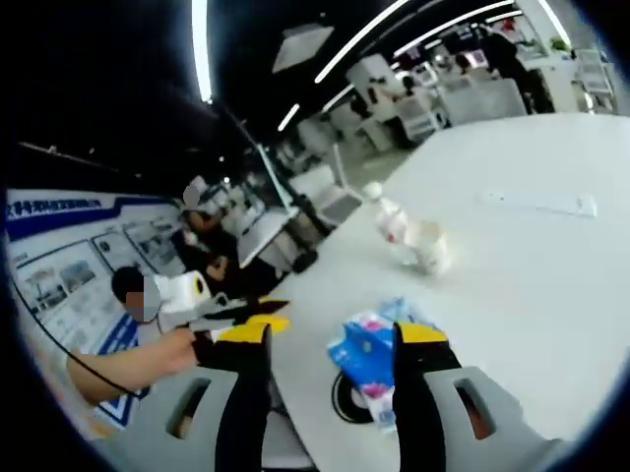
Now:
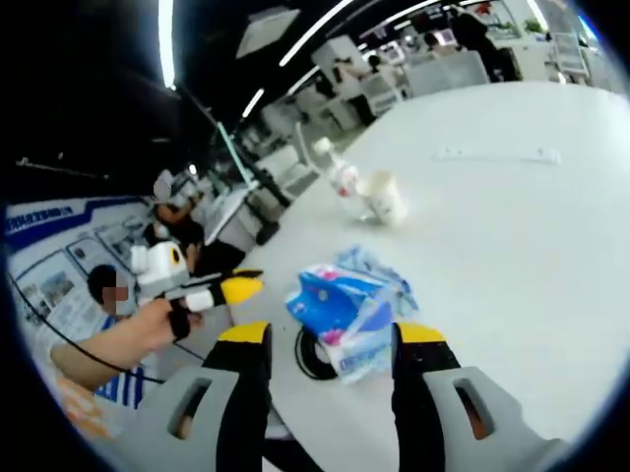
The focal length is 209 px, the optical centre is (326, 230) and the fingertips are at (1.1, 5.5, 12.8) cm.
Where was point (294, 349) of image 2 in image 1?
[331, 393]
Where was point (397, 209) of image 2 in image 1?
[442, 261]
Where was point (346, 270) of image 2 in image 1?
[389, 321]
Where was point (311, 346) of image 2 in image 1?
[349, 392]
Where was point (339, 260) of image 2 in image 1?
[382, 309]
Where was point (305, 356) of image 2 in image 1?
[342, 401]
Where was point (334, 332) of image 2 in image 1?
[377, 386]
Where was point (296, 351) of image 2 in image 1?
[333, 395]
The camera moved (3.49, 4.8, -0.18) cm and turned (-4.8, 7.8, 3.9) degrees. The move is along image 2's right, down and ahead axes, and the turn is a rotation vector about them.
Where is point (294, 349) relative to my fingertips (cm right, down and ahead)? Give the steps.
In image 1: (331, 393)
Lens distortion: too large to triangulate
Depth ≈ 26.8 cm
Right of the camera ≈ -4.6 cm
Down from the camera ≈ 17.6 cm
Offset = (right, down, depth) − fingertips = (-4.6, 17.6, 26.8) − (1.1, 5.5, 12.8) = (-5.7, 12.1, 14.0) cm
Would closing now pinch that exact spot? no
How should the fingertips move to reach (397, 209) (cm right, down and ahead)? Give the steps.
In image 1: (442, 261)
Lens distortion: too large to triangulate
Depth ≈ 33.8 cm
Right of the camera ≈ 12.0 cm
Down from the camera ≈ -3.4 cm
Offset = (right, down, depth) − fingertips = (12.0, -3.4, 33.8) − (1.1, 5.5, 12.8) = (10.9, -8.9, 21.0) cm
Would closing now pinch that exact spot? no
